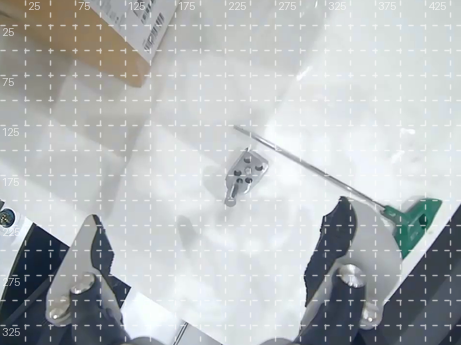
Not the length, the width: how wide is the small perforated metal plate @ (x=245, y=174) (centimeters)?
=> 2.4
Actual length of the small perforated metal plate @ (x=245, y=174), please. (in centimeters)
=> 5.0
